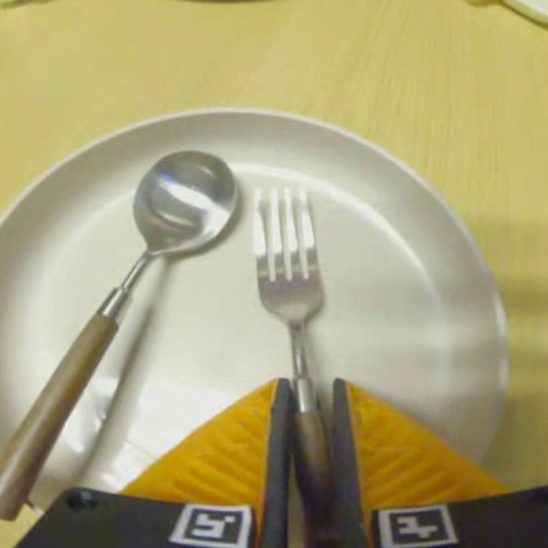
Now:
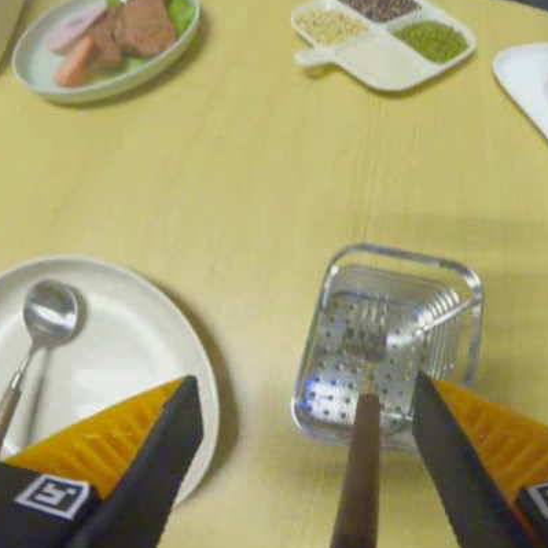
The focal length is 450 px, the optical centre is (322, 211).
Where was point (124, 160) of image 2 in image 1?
[280, 46]
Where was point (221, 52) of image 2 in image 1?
out of view
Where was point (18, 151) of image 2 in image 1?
[128, 37]
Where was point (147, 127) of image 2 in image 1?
[304, 21]
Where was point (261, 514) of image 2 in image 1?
hidden
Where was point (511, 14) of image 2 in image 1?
out of view
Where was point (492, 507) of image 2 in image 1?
on the gripper
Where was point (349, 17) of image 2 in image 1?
out of view
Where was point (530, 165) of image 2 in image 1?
out of view
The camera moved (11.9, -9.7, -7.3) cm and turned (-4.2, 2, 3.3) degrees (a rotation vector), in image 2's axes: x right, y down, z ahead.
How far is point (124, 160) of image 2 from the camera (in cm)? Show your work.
Match in image 1: (280, 46)
Lens distortion: too large to triangulate
Depth: about 34.8 cm
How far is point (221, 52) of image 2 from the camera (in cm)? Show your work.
Match in image 1: out of view, so can't triangulate
Depth: about 41.9 cm
